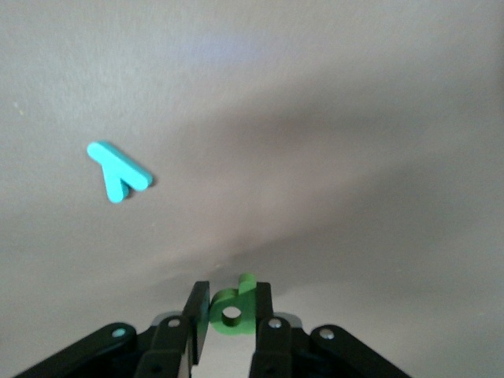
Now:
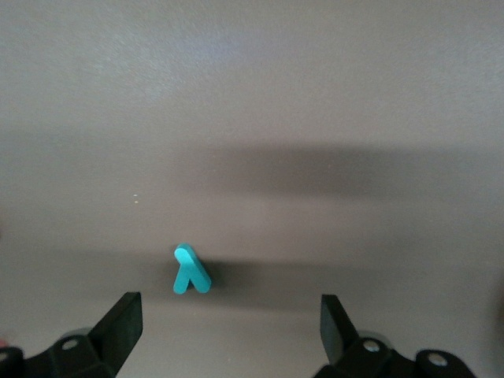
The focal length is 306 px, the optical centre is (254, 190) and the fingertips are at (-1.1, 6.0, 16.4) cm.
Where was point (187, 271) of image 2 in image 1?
[113, 169]
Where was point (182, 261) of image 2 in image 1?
[102, 160]
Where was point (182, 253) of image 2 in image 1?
[98, 151]
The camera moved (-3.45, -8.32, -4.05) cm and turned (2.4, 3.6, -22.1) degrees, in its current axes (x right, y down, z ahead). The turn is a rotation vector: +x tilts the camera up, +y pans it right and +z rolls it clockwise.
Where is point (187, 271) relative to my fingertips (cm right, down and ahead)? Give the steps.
Match in image 1: (113, 169)
Lens distortion: small
Corrected for the turn = (113, 169) rotated by (-2.4, -3.6, 22.1) degrees = (107, 125)
Shift in y = 125 - 271 = -146 px
Pixels from centre = 125 - 190 = -65 px
Depth = (focal length * move down - pixels from centre * move ahead) / shift = (306 * (-8.32) - (-65) * (-4.05)) / (-146) = (-2545.92 - 263.25) / (-146) = -2809.17 / (-146) = 19.2 cm
Right of the camera = (x - centre x) * depth / focal length = (187 - 254) * 19.2 / 306 = -4.2 cm
Down from the camera = (y - centre y) * depth / focal length = (271 - 190) * 19.2 / 306 = 5.1 cm
From the fingertips = (right, down, depth) - fingertips = (-4.2, 5.1, 19.2) - (-1.1, 6.0, 16.4) = (-3.1, -0.9, 2.8) cm
Between the fingers? no
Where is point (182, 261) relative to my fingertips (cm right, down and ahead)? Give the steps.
Match in image 1: (102, 160)
Lens distortion: small
Corrected for the turn = (102, 160) rotated by (-2.4, -3.6, 22.1) degrees = (100, 112)
Shift in y = 112 - 261 = -149 px
Pixels from centre = 112 - 190 = -78 px
Depth = (focal length * move down - pixels from centre * move ahead) / shift = (306 * (-8.32) - (-78) * (-4.05)) / (-149) = (-2545.92 - 315.9) / (-149) = -2861.82 / (-149) = 19.2 cm
Right of the camera = (x - centre x) * depth / focal length = (182 - 254) * 19.2 / 306 = -4.5 cm
Down from the camera = (y - centre y) * depth / focal length = (261 - 190) * 19.2 / 306 = 4.5 cm
From the fingertips = (right, down, depth) - fingertips = (-4.5, 4.5, 19.2) - (-1.1, 6.0, 16.4) = (-3.4, -1.5, 2.8) cm
Between the fingers? no
